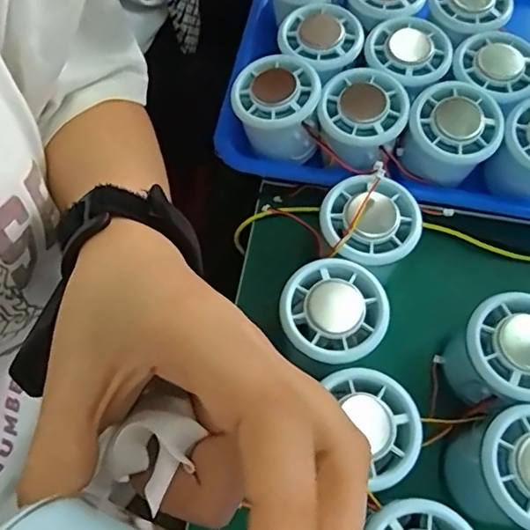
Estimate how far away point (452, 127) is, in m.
0.326
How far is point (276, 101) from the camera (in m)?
0.339
